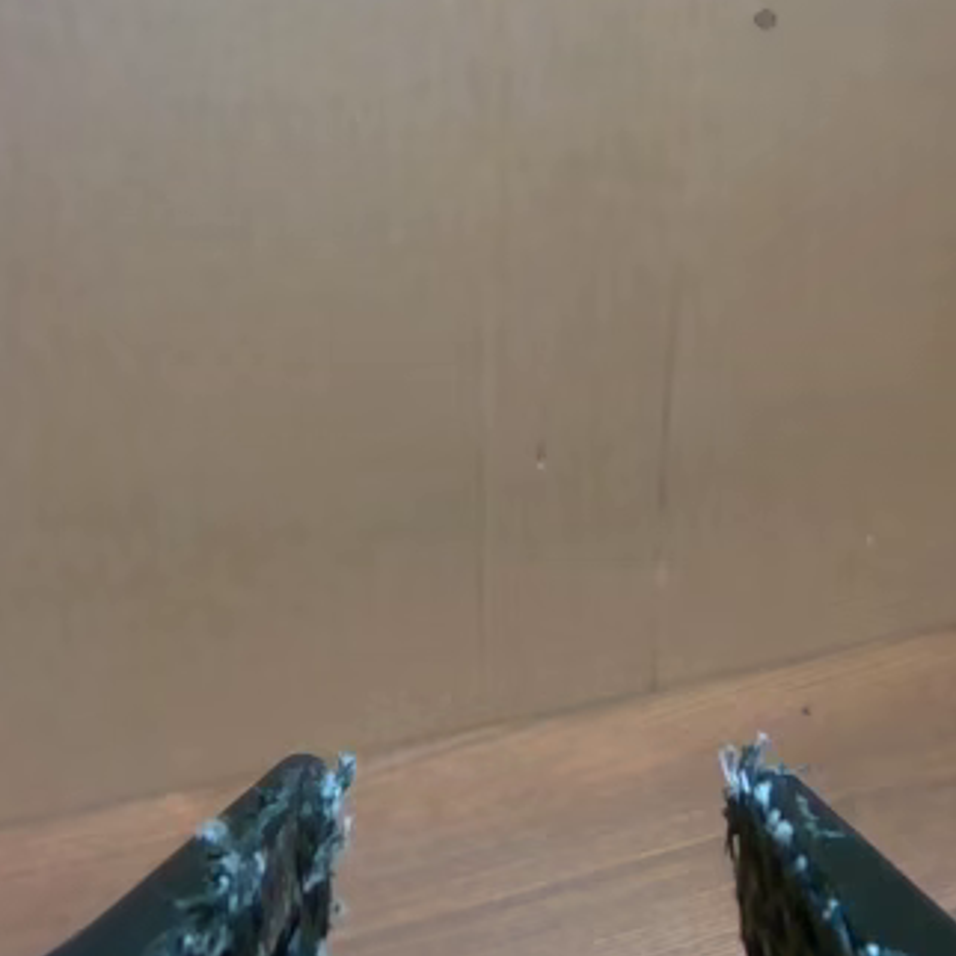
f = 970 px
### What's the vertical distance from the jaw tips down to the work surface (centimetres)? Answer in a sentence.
The fingertips are 44.5 cm off the work surface.

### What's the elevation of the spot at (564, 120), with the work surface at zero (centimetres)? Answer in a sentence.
Relative to the work surface, the height of the spot at (564, 120) is 45.2 cm.

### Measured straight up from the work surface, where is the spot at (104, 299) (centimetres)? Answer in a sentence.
The spot at (104, 299) is 36.4 cm above the work surface.

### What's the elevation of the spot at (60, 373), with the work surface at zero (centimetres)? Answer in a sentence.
Measured up from the work surface, the spot at (60, 373) is at 32.2 cm.

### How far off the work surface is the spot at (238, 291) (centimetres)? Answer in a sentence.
The spot at (238, 291) is 36.2 cm above the work surface.

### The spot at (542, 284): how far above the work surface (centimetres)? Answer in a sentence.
The spot at (542, 284) is 35.0 cm above the work surface.

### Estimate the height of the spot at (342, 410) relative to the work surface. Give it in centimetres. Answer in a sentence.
Relative to the work surface, the height of the spot at (342, 410) is 27.8 cm.

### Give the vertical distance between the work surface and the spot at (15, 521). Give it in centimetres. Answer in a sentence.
The spot at (15, 521) is 23.0 cm above the work surface.

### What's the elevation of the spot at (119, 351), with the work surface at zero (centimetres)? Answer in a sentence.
Measured up from the work surface, the spot at (119, 351) is at 33.2 cm.

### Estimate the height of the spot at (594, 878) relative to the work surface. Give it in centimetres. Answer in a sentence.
The spot at (594, 878) is 0.0 cm above the work surface.

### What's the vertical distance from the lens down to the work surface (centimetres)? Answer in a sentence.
The camera is 51.6 cm above the work surface.

